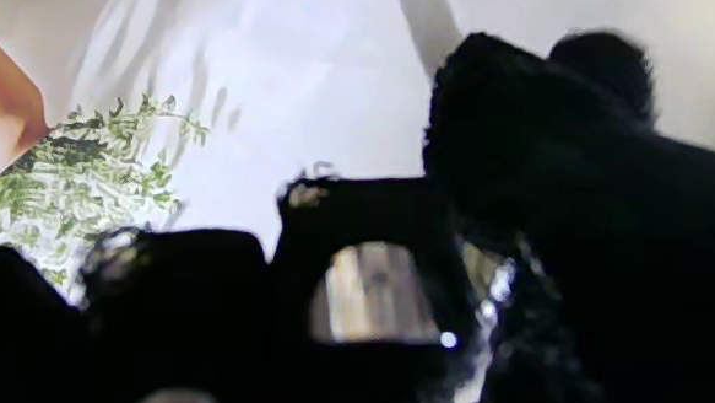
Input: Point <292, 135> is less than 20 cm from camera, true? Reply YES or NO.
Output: NO
